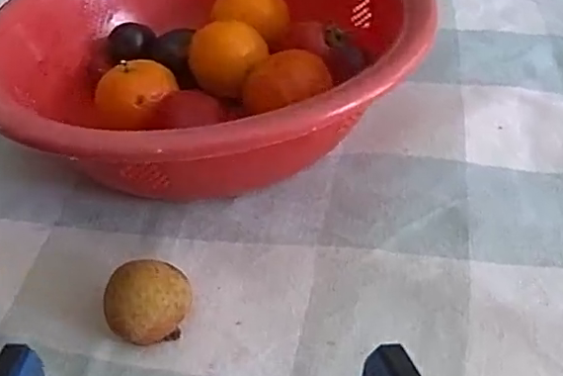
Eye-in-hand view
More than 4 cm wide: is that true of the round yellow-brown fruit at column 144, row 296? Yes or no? no
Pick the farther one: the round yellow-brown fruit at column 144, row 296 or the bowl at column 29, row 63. the bowl
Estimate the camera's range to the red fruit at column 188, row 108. approx. 24.1 cm
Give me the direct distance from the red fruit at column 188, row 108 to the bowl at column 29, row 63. approx. 8.3 cm
